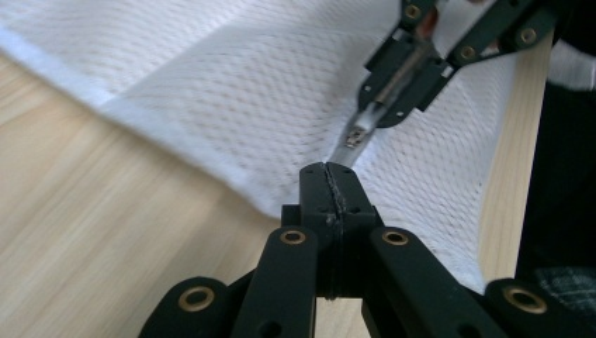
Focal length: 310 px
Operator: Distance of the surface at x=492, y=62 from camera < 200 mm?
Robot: No
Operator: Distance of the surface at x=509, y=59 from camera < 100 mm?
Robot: No
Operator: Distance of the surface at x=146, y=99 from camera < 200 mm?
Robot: Yes
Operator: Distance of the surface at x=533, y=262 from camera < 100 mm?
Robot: No
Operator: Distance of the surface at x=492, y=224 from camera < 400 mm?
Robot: Yes
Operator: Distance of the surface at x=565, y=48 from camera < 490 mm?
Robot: Yes
